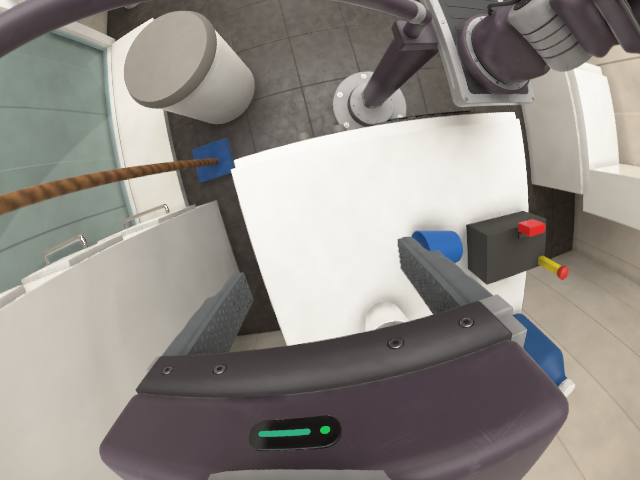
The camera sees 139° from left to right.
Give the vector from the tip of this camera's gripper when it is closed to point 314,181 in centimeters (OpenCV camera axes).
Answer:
(-1.1, -12.5, 27.1)

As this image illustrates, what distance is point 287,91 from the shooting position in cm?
115.6

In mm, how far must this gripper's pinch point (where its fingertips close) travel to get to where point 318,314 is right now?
371

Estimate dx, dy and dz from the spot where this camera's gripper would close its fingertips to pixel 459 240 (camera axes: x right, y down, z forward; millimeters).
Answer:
(247, -21, 241)

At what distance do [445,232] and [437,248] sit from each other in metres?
0.05

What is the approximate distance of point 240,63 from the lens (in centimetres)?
90.0

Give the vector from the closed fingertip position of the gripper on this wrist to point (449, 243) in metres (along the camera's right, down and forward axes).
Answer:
(0.222, -0.016, 0.234)

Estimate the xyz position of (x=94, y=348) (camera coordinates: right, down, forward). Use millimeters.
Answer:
(-519, 250, 413)

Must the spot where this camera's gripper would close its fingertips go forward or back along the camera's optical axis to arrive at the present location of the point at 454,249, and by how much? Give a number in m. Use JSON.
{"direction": "forward", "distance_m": 0.234}

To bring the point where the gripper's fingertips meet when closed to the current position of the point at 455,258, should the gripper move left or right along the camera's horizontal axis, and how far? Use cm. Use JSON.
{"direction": "right", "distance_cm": 23.9}

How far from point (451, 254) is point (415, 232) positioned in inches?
3.03

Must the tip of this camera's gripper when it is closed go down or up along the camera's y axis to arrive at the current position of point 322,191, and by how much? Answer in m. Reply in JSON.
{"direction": "up", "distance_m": 0.108}

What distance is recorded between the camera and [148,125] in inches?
45.45

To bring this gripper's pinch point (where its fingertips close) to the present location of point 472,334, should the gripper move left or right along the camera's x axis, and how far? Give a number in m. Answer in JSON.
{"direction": "right", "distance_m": 0.037}

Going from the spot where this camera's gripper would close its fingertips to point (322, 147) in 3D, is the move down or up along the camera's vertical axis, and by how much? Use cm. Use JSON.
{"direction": "up", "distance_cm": 18.2}

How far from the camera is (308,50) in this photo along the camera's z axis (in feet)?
3.57

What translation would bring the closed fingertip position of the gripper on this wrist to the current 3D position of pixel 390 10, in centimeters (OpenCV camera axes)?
(7.0, -25.7, 0.6)

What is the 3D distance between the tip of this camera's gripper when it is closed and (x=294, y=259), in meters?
0.32

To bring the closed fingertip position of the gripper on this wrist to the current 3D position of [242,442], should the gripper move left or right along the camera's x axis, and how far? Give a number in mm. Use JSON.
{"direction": "left", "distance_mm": 17}

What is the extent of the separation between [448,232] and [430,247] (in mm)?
63
